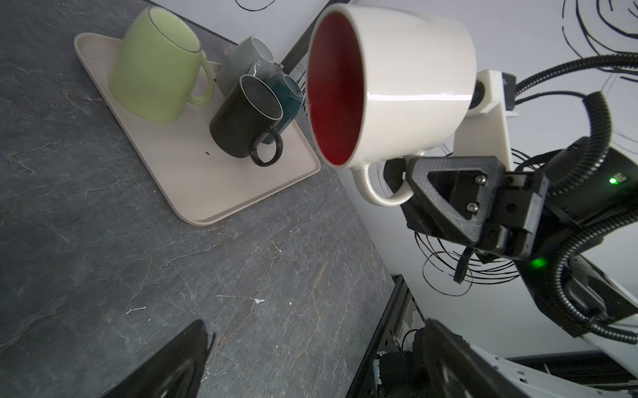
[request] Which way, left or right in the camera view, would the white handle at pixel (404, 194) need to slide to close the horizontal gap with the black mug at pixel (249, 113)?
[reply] left
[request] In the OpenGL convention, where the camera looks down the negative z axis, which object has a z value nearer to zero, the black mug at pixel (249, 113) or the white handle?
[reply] the white handle
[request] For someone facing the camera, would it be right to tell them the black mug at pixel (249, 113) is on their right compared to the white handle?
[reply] yes
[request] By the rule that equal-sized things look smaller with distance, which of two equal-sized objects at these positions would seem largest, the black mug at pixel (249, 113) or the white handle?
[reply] the white handle
